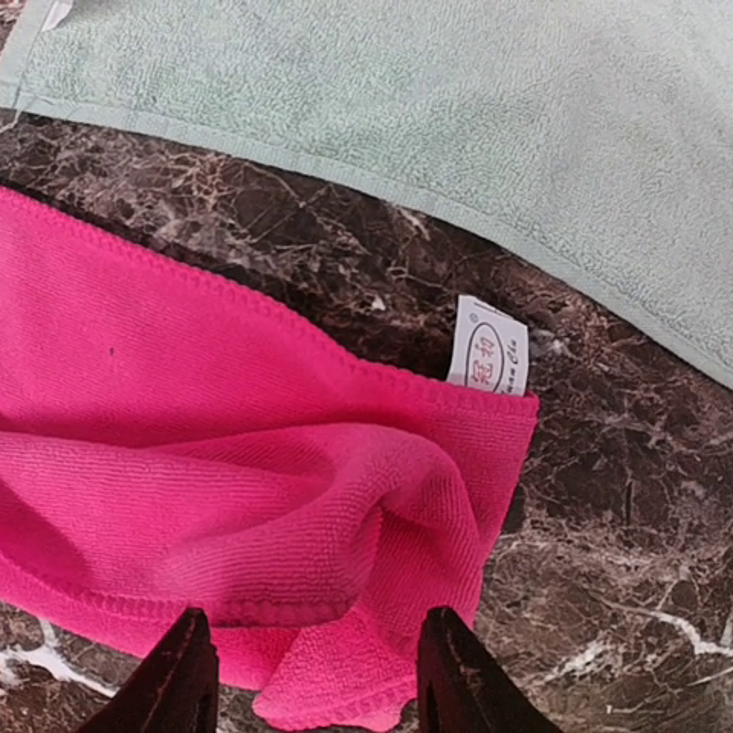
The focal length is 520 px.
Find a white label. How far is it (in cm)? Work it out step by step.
Position in the image: (490, 351)
Edges: (485, 390), (496, 311)
Apparent span = sqrt((496 - 485)^2 + (390 - 311)^2) = 80 px
Actual span: about 2.4 cm
Distance from the camera = focal length * actual span / apparent span = 520 * 2.4 / 80 = 15.6 cm
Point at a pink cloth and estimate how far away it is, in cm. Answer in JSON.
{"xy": [90, 426], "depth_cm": 15.2}
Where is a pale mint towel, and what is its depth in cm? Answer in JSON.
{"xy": [626, 144], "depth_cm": 14.9}
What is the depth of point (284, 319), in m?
0.148
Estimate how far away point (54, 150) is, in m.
0.154
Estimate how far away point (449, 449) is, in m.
0.144
